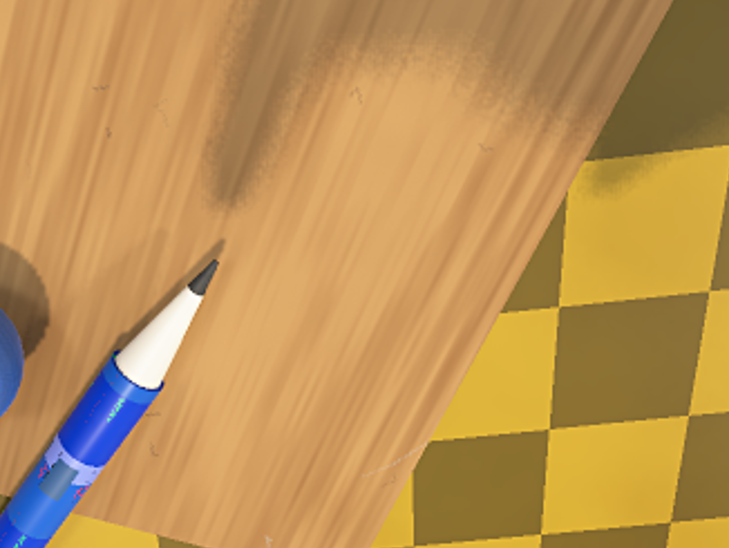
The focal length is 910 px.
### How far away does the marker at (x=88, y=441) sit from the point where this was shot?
0.239 metres

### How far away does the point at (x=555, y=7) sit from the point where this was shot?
0.228 metres

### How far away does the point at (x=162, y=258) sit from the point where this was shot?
0.238 metres

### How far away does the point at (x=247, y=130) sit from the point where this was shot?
0.228 metres

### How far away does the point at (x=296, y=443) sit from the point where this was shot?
0.269 metres

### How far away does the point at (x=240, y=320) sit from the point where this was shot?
0.249 metres

